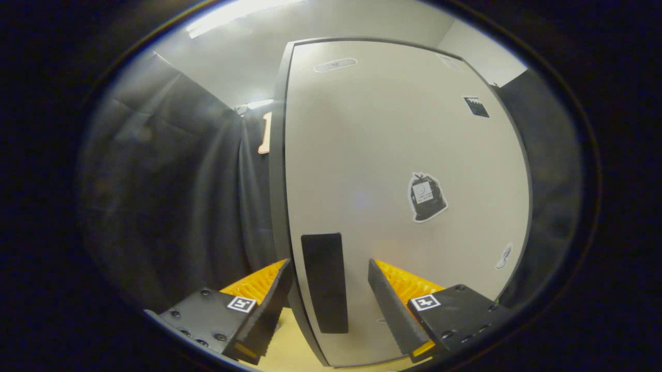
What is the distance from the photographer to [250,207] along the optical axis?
0.84m

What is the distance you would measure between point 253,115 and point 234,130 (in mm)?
180

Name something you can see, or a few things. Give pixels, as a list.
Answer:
- desk (281, 351)
- dark upright handle (325, 281)

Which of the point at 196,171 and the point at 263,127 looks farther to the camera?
the point at 263,127

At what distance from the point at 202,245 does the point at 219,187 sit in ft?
1.18

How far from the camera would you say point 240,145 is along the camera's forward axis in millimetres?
919

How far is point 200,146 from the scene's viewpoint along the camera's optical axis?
68.2cm

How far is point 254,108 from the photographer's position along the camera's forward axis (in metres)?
0.98

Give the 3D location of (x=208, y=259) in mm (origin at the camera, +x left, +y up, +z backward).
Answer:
(604, -366, -577)

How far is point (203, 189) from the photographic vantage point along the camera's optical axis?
66.5cm

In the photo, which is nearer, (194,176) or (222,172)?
(194,176)

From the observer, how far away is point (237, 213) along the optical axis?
78.9cm

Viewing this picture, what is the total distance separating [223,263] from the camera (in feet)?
2.06

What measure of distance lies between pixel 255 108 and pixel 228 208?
0.81 meters

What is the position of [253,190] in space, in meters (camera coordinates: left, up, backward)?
(0.450, 0.015, -0.860)

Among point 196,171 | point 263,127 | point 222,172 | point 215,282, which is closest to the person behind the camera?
point 215,282

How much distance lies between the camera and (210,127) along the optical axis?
2.464ft

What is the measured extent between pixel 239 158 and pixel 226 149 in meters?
0.12
